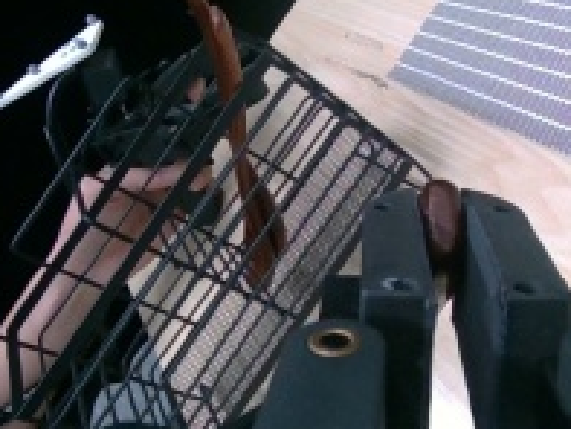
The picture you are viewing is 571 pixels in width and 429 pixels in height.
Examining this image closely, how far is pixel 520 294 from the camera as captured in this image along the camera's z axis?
71 millimetres

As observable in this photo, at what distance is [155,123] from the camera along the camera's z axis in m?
0.429

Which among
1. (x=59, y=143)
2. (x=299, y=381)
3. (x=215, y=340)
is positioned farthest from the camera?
(x=59, y=143)

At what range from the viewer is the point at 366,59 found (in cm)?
45.7

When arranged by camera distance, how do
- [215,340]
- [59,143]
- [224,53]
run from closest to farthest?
[224,53] → [215,340] → [59,143]

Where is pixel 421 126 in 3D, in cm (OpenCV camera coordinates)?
(8.4, -5.4, 37.8)

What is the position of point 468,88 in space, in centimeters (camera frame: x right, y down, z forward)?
(10.8, -7.4, 35.9)

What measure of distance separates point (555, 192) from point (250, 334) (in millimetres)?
218

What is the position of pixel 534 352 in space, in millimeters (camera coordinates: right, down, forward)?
(29, 16, 71)

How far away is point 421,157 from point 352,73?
124 millimetres

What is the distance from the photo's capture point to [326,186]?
1.391 ft

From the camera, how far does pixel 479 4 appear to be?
384mm

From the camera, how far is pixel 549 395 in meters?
0.067

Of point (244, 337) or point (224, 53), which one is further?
point (244, 337)

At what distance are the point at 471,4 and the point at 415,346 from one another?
0.366 metres

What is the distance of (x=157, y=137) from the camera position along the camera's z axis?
1.439ft

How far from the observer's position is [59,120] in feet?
1.580

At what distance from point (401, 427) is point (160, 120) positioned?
37.8cm

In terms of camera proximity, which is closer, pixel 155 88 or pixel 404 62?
pixel 404 62

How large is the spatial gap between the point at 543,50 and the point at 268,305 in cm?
20.3

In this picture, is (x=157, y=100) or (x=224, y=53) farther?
(x=157, y=100)

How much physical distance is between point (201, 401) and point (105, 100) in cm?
21.0

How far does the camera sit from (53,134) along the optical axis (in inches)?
18.73
